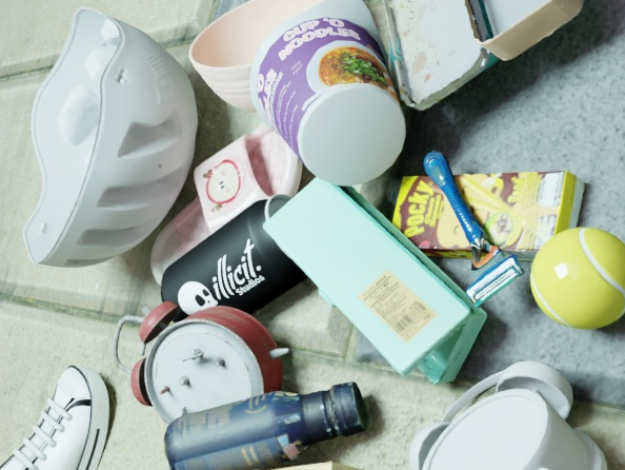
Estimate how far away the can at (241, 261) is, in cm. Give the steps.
Edge pixels: (160, 289), (290, 198)
Real span parallel to the image plane ≈ 14.2 cm
Apparent span = √((290 - 160)² + (289 - 198)²) = 159 px
Focal length ≈ 970 px
Depth = focal length × real span / apparent span = 970 × 14.2 / 159 = 86.6 cm
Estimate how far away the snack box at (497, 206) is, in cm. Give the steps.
Edge pixels: (391, 219), (580, 213)
Real span parallel to the image plane ≈ 14.0 cm
Apparent span = √((580 - 391)² + (219 - 213)²) = 189 px
Depth = focal length × real span / apparent span = 970 × 14.0 / 189 = 71.9 cm
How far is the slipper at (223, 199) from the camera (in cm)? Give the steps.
Edge pixels: (150, 262), (300, 160)
Real span parallel to the image plane ≈ 17.5 cm
Apparent span = √((300 - 150)² + (262 - 160)²) = 181 px
Depth = focal length × real span / apparent span = 970 × 17.5 / 181 = 93.8 cm
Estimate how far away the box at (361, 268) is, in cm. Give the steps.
Edge pixels: (289, 199), (461, 366)
Real span parallel to the image plane ≈ 18.1 cm
Apparent span = √((461 - 289)² + (366 - 199)²) = 240 px
Depth = focal length × real span / apparent span = 970 × 18.1 / 240 = 73.2 cm
